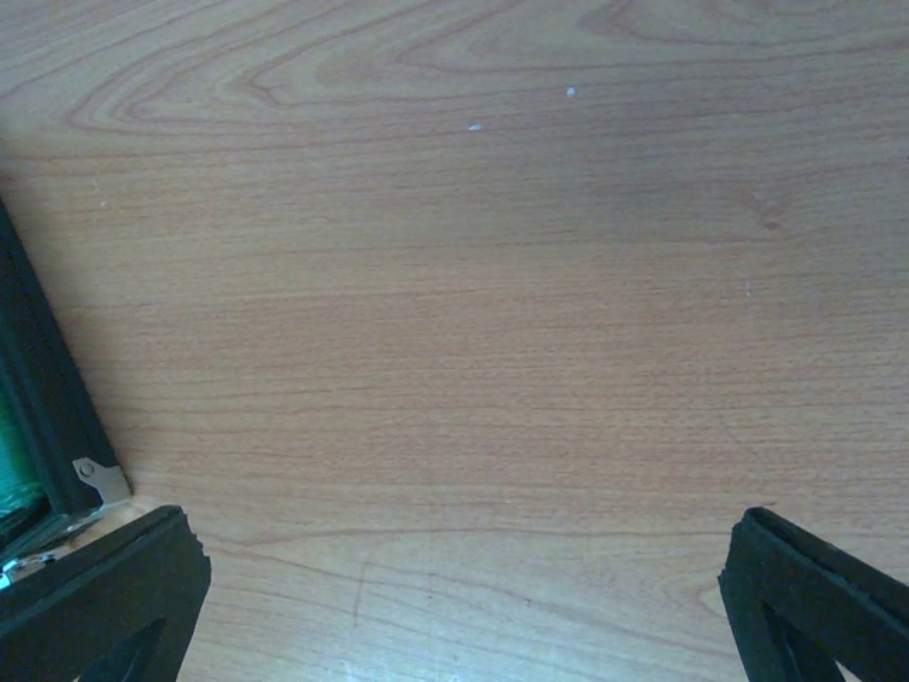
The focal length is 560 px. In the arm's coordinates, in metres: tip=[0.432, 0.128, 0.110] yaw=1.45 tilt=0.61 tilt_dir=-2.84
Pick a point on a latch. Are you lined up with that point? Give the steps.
Latch: at (90, 476)
Going straight down, the gripper lands at: (542, 466)
Error right in the image ≈ -0.181 m
Error up in the image ≈ -0.011 m
Image right, in the arm's axes = (cos(yaw), sin(yaw)) = (cos(1.45), sin(1.45)) = (0.121, 0.993)
Image up, in the arm's axes = (-sin(yaw), cos(yaw)) = (-0.993, 0.121)
Move = error right × image right + error up × image up = -0.181 × (0.121, 0.993) + (-0.011) × (-0.993, 0.121) = (-0.011, -0.181) m
New position = tip + move = (0.432, 0.128) + (-0.011, -0.181) = (0.421, -0.053) m
Length of the move = √((-0.011)² + (-0.181)²) = 0.181 m
Lined up (within 0.02 m)? 0.181 ≥ 0.02, so no
